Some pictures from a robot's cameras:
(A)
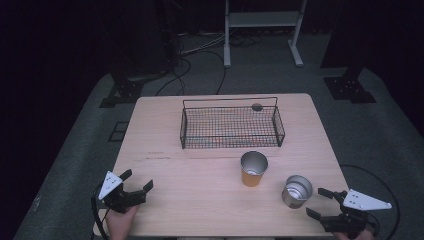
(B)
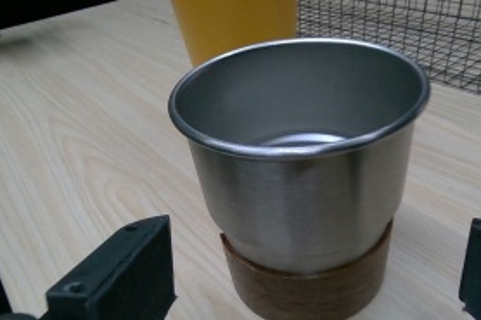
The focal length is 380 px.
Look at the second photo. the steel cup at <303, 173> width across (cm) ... 7.0
